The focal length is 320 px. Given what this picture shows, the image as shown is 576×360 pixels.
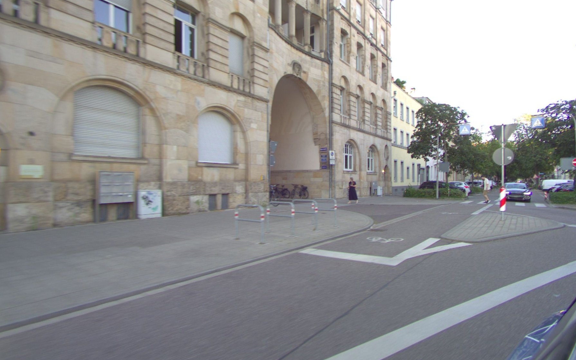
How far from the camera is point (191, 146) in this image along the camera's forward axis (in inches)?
521

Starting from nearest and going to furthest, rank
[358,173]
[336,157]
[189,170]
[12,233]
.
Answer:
[12,233] → [189,170] → [336,157] → [358,173]

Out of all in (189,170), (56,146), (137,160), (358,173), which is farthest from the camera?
(358,173)

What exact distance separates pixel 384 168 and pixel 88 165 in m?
26.7

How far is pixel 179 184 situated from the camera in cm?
1246

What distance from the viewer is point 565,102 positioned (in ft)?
79.0

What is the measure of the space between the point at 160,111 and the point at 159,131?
737 millimetres

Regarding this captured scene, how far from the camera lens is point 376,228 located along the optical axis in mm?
10148

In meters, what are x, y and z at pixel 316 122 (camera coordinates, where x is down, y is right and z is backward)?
(-4.02, 2.05, -23.29)

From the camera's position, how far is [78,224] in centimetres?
961

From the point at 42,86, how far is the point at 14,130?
145 cm

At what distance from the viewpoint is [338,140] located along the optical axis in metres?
23.7

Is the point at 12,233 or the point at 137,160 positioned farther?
the point at 137,160

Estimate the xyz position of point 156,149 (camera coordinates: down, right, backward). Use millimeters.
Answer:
(-1095, -4956, -11973)

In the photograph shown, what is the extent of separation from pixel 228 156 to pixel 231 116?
188 centimetres

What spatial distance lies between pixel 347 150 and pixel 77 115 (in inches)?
778

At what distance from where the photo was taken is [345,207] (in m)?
17.1

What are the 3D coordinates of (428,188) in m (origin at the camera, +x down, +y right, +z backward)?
(0.75, 12.76, -29.32)

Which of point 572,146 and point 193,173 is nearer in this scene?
point 193,173

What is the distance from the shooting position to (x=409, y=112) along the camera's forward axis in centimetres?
3637

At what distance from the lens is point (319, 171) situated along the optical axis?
23.6 meters

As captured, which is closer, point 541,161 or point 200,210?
point 200,210

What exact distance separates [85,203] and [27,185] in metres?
1.65
